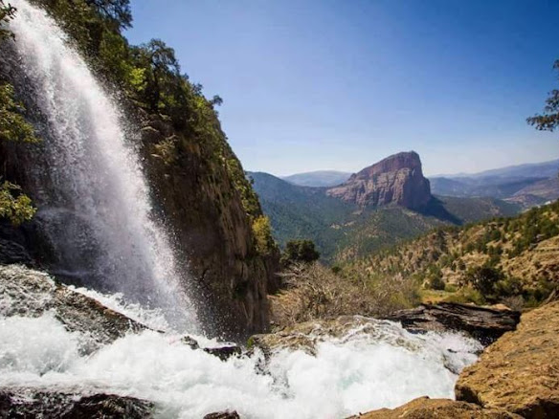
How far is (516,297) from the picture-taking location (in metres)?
47.6

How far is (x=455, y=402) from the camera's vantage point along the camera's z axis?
20.5 feet

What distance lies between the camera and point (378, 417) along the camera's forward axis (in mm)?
6702

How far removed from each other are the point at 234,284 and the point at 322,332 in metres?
18.9

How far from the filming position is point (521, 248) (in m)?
74.1

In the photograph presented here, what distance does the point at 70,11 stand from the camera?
79.2 feet

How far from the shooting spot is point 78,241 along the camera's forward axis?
1767cm

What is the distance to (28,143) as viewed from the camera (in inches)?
661

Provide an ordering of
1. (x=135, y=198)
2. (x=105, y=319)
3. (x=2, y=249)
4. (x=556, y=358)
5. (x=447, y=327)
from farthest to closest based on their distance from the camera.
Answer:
(x=135, y=198) > (x=447, y=327) > (x=2, y=249) > (x=105, y=319) > (x=556, y=358)

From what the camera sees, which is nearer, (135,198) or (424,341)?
(424,341)

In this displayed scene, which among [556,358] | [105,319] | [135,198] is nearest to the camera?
[556,358]

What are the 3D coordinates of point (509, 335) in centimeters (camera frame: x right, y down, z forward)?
(926, 507, 1270)

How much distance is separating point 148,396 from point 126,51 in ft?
105

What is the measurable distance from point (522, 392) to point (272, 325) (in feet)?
117

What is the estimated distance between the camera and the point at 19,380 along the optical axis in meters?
6.51

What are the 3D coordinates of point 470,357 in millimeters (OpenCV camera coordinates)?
(8206, 6361, 13584)

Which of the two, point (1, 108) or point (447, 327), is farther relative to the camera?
point (447, 327)

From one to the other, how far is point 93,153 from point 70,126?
1.99 m

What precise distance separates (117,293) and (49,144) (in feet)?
30.4

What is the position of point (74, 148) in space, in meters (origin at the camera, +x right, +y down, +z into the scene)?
(-12.51, -3.70, 19.39)

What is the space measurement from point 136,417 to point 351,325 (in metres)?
10.8

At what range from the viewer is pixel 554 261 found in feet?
190

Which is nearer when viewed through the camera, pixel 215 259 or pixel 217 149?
pixel 215 259
